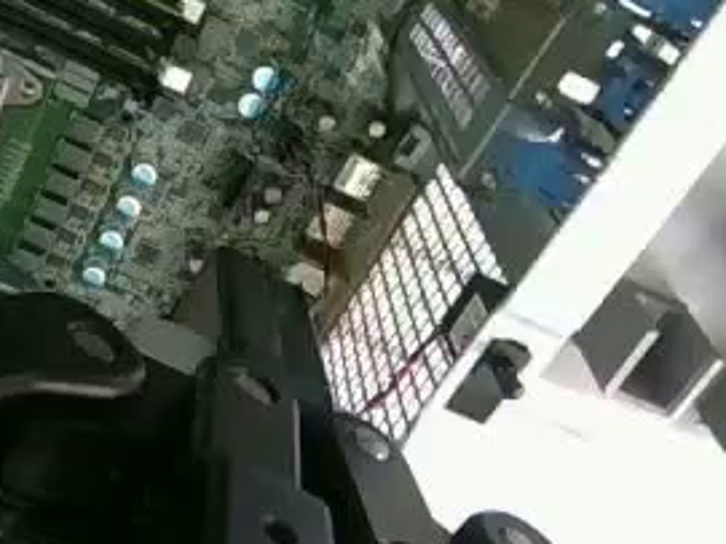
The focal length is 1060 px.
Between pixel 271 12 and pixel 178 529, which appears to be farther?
pixel 271 12

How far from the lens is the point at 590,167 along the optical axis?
22.4cm

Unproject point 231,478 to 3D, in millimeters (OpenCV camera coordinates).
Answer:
(-12, 19, 95)

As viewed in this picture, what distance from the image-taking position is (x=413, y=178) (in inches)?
12.90

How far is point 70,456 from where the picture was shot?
10.3 centimetres

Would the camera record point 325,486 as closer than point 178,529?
No

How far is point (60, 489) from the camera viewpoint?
0.103 metres

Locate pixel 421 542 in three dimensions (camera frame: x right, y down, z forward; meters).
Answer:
(0.006, 0.028, 0.112)

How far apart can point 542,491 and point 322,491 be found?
349 millimetres

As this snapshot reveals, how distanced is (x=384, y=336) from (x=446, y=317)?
47mm

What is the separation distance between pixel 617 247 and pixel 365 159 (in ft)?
0.469

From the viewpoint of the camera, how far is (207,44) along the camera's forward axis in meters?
0.331

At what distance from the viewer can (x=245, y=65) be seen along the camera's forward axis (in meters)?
0.338

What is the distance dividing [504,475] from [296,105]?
7.38 inches

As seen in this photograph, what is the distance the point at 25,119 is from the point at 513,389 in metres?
0.193

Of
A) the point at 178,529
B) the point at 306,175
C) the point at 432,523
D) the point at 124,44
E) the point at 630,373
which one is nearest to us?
the point at 178,529

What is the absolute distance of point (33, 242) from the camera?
34.8cm

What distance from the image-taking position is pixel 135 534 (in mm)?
106

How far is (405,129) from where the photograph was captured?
1.119 feet

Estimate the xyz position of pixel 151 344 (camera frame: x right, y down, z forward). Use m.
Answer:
(-0.026, 0.009, 0.128)

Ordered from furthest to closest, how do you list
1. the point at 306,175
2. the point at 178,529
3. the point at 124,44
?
the point at 306,175, the point at 124,44, the point at 178,529

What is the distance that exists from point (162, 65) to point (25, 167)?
62 mm
